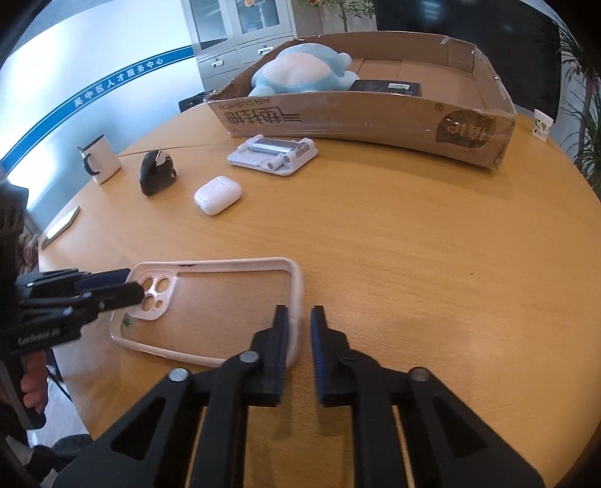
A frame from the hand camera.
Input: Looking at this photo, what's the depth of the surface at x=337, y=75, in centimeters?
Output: around 29.8 centimetres
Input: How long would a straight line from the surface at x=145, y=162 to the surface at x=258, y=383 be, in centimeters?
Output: around 31.2 centimetres
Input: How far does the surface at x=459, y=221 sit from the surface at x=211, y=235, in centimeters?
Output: around 21.9 centimetres
